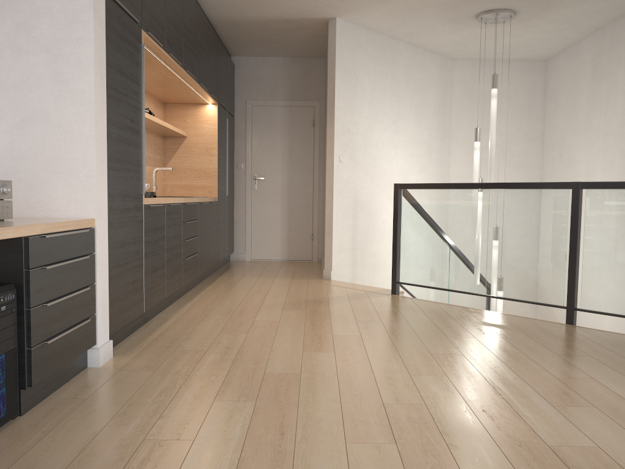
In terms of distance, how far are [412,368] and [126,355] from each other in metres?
1.53

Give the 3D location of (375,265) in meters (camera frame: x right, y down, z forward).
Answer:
(0.73, 0.36, 6.22)

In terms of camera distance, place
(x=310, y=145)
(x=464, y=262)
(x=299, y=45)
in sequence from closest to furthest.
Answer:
(x=464, y=262) < (x=299, y=45) < (x=310, y=145)

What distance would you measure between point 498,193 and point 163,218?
253cm

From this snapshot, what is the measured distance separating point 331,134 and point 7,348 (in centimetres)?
414

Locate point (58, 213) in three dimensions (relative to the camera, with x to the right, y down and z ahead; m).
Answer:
(-1.26, -0.10, 2.69)

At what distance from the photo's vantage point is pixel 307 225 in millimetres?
7269

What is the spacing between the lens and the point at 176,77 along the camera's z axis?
4651 mm

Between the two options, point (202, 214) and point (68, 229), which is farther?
point (202, 214)

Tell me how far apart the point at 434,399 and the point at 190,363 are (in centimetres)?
126

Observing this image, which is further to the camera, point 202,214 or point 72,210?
point 202,214

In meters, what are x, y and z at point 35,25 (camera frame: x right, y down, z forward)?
(-1.34, -1.01, 2.62)

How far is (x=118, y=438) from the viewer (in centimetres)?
193

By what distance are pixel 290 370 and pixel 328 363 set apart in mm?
227

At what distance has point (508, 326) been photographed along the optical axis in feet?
12.2

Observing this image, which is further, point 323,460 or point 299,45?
point 299,45

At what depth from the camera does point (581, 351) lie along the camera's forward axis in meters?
3.14

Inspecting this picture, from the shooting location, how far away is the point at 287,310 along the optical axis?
13.6 feet

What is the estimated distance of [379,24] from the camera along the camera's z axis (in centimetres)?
573

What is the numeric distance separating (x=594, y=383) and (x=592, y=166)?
398cm

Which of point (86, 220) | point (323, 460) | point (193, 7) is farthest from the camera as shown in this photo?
point (193, 7)

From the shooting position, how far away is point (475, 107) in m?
7.15

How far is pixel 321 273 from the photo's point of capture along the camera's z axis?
20.4ft
